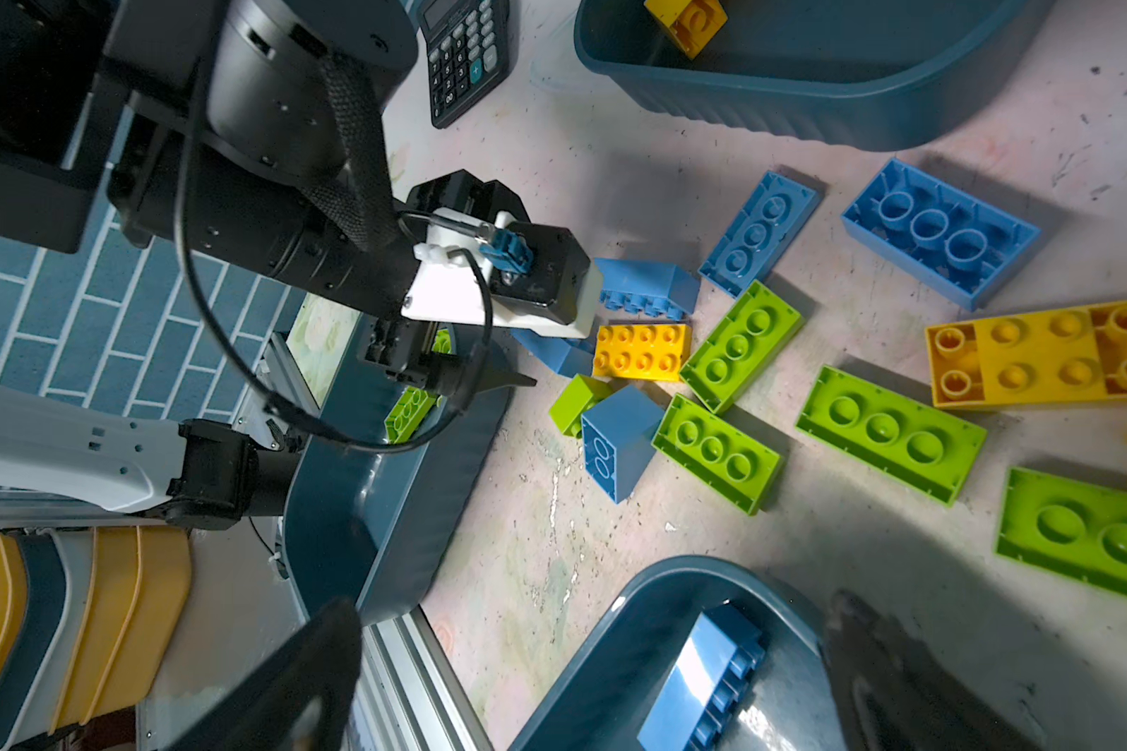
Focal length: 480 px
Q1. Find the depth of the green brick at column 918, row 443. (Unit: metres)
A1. 0.197 m.

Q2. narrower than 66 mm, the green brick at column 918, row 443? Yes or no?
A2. Yes.

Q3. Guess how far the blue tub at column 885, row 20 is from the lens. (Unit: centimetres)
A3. 25.4 cm.

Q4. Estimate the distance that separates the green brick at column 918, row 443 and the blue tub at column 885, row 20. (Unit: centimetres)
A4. 20.9 cm.

